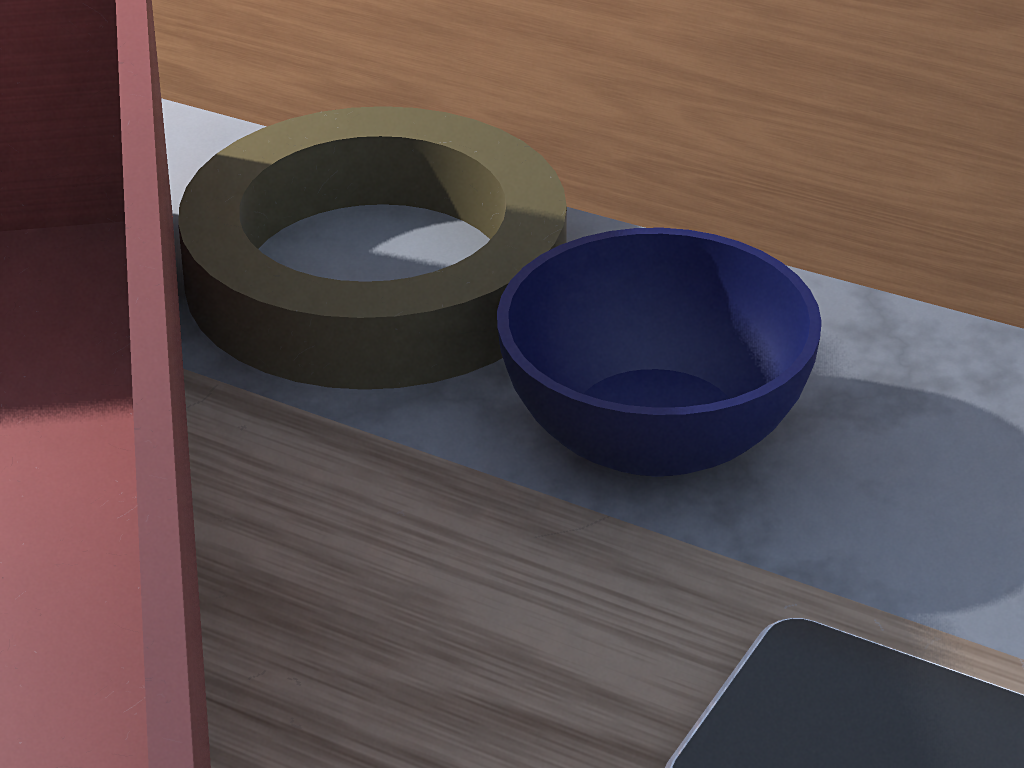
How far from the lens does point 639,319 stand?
2.406 feet

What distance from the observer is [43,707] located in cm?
62.7

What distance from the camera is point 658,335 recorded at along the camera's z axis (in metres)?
0.733

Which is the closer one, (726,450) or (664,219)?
(726,450)

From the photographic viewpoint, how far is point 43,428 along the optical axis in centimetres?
71.3

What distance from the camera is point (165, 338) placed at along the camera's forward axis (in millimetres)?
545

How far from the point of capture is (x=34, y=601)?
2.157ft

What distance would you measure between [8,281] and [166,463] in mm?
272

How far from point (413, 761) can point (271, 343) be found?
0.157m

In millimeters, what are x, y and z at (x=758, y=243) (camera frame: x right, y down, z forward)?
(96, -55, 1039)

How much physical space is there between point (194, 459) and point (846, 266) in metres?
0.389

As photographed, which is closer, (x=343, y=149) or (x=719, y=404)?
(x=719, y=404)

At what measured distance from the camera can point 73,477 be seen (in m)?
0.696

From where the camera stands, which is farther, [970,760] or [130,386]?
[130,386]

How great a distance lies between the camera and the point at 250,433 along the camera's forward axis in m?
0.716

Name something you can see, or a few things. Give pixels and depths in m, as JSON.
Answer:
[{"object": "bowl", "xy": [658, 346], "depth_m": 0.733}]

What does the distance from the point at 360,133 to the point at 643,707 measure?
235 mm

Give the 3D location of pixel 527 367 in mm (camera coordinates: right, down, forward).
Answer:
(4, -4, 677)
